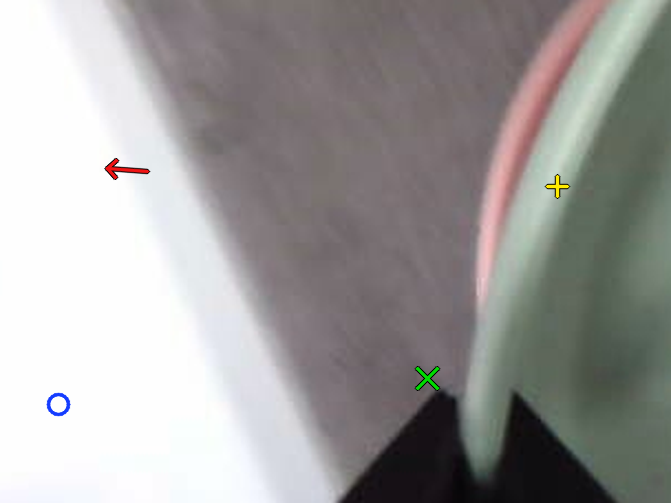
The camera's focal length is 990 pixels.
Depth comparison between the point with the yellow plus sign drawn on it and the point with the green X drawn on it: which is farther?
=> point with the green X drawn on it
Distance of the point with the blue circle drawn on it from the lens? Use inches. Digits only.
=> 9.8
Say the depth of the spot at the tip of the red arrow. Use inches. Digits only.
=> 10.2
